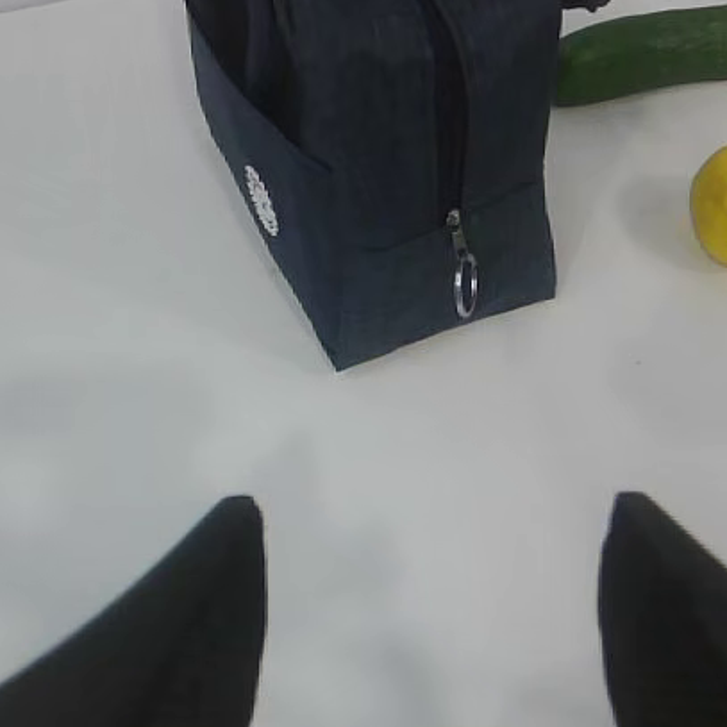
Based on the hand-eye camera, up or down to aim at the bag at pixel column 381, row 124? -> up
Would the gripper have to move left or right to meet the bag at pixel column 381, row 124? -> left
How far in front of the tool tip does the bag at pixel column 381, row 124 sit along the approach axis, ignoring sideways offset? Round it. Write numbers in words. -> twenty-one centimetres
